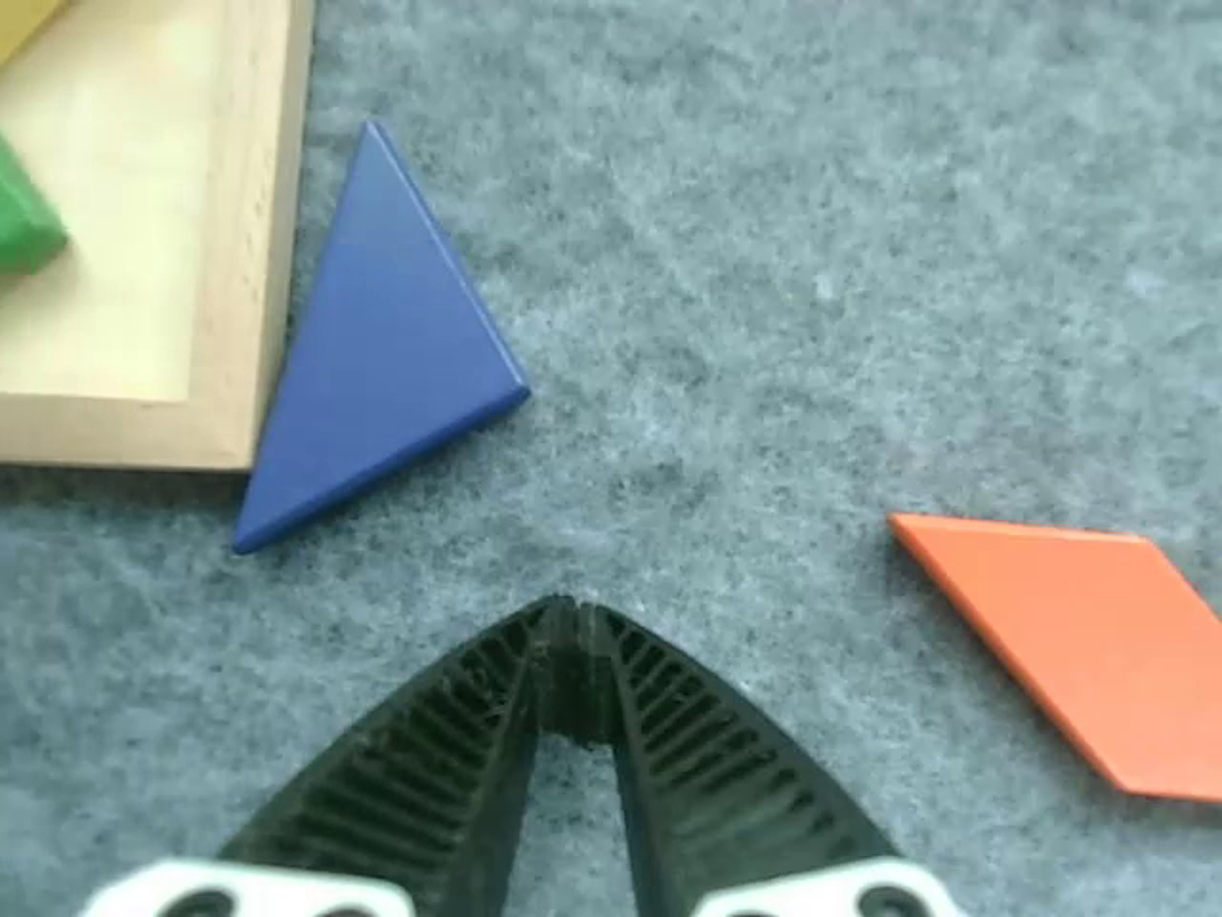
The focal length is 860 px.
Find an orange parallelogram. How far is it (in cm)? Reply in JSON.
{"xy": [1079, 642], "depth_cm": 12.1}
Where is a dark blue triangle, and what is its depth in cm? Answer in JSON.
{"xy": [373, 356], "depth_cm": 12.3}
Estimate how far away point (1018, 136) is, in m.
0.138
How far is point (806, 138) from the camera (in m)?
0.137
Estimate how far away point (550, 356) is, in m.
0.133
